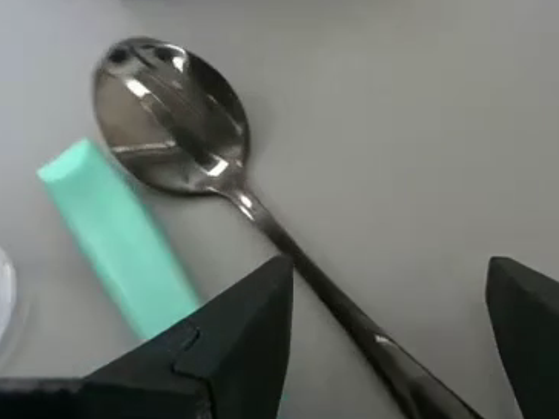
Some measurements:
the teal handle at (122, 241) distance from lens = 13 cm.
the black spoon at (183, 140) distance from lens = 14 cm.
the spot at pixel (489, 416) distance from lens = 10 cm.
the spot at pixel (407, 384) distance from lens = 11 cm.
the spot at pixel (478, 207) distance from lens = 12 cm.
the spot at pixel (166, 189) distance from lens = 14 cm.
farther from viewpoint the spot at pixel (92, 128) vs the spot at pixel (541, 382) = The spot at pixel (92, 128).
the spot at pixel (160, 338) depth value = 7 cm.
